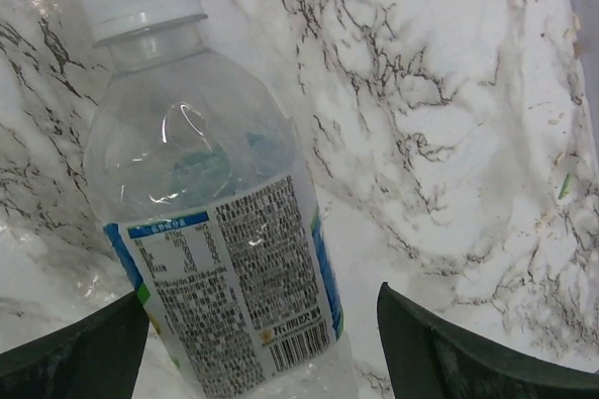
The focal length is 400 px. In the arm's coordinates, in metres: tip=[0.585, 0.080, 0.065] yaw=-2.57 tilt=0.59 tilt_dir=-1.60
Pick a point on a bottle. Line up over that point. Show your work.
Bottle: at (202, 197)
Spot straight below the gripper: (262, 297)
Error right in the picture ≈ -0.023 m
Error up in the picture ≈ 0.047 m
Picture right, in the arm's axes = (cos(yaw), sin(yaw)) = (cos(-2.57), sin(-2.57)) = (-0.841, -0.541)
Picture up, in the arm's axes = (-sin(yaw), cos(yaw)) = (0.541, -0.841)
Move = error right × picture right + error up × picture up = -0.023 × (-0.841, -0.541) + 0.047 × (0.541, -0.841) = (0.045, -0.027) m
New position = tip + move = (0.585, 0.080) + (0.045, -0.027) = (0.630, 0.053) m
Length of the move = √(0.045² + (-0.027)²) = 0.052 m
Lined up before moving (within 0.02 m)? 0.052 ≥ 0.02, so no
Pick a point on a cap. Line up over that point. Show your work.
Cap: at (146, 15)
Spot straight below the gripper: (262, 297)
Error right in the picture ≈ -0.031 m
Error up in the picture ≈ 0.091 m
Picture right, in the arm's axes = (cos(yaw), sin(yaw)) = (cos(-2.57), sin(-2.57)) = (-0.841, -0.541)
Picture up, in the arm's axes = (-sin(yaw), cos(yaw)) = (0.541, -0.841)
Move = error right × picture right + error up × picture up = -0.031 × (-0.841, -0.541) + 0.091 × (0.541, -0.841) = (0.075, -0.060) m
New position = tip + move = (0.585, 0.080) + (0.075, -0.060) = (0.660, 0.020) m
Length of the move = √(0.075² + (-0.060)²) = 0.096 m
Lined up before moving (within 0.02 m)? 0.096 ≥ 0.02, so no
